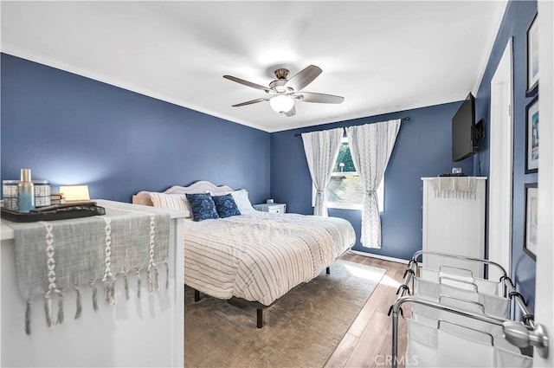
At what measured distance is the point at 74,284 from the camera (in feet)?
2.58

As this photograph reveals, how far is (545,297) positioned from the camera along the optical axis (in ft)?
1.78

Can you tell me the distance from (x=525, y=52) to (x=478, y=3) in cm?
74

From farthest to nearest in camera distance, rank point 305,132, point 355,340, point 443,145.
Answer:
point 305,132 > point 443,145 > point 355,340

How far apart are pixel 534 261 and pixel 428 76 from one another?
244 cm

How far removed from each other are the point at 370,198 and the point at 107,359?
3.89 m

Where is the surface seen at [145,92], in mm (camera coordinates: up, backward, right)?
(1270, -3322, -1815)

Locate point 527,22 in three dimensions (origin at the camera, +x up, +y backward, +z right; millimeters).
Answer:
(816, -1210, 1263)

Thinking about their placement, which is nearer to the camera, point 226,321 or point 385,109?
point 226,321

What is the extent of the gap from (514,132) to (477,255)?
1583 mm

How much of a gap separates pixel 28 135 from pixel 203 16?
218cm

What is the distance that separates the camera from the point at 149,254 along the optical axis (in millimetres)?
976

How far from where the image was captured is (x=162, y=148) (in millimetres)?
3568

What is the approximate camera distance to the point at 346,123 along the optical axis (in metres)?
4.45

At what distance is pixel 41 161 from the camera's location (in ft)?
8.13

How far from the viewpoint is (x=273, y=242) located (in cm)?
220

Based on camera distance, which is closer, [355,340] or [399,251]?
[355,340]

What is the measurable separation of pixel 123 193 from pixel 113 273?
2.68m

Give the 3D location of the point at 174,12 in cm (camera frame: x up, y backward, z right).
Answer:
(127, -178, -76)

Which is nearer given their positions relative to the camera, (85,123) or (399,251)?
(85,123)

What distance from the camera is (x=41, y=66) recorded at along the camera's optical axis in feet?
8.17

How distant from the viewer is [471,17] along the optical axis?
71.0 inches

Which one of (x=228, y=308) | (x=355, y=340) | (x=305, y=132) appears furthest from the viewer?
(x=305, y=132)
